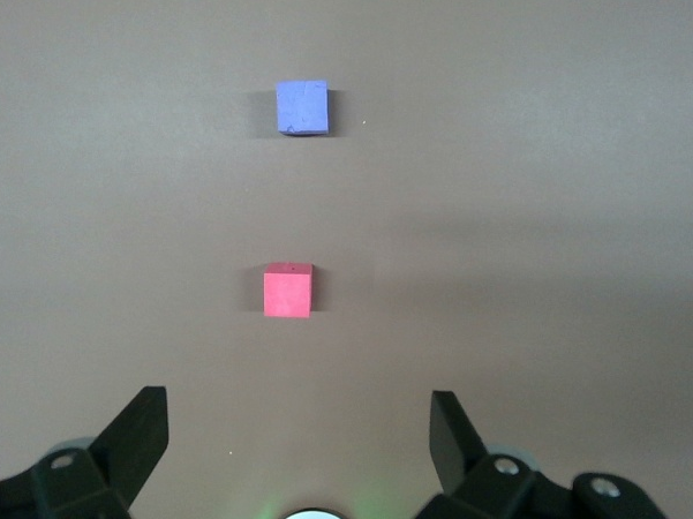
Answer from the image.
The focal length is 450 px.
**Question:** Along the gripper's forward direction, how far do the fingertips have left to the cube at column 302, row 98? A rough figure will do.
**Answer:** Roughly 397 millimetres.

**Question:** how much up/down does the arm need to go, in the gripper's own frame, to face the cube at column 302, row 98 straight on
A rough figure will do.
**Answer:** Up: 208 millimetres.

